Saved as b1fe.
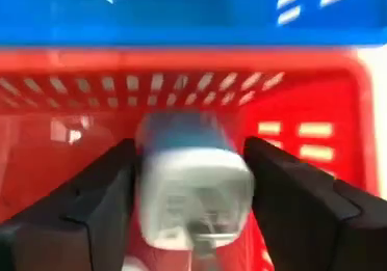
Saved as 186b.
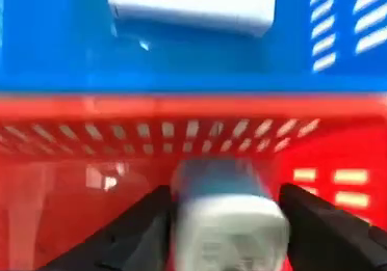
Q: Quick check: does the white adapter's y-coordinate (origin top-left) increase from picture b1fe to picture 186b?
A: yes
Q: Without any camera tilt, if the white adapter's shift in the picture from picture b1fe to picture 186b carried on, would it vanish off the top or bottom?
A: bottom
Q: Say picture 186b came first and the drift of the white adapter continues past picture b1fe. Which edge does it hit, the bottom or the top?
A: the top
